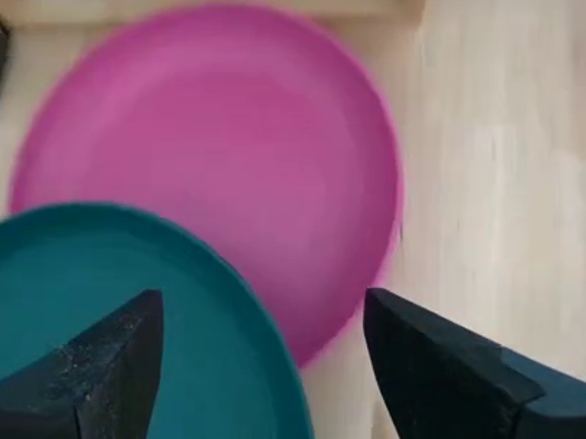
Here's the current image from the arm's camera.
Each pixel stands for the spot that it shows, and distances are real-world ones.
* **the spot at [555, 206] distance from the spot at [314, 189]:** 0.102 metres
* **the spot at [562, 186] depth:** 0.217 metres
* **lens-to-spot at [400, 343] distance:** 0.091 metres
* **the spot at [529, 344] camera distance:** 0.205 metres
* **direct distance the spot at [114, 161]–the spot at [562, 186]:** 0.214 metres
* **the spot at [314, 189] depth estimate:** 0.225 metres
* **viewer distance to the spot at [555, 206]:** 0.216 metres
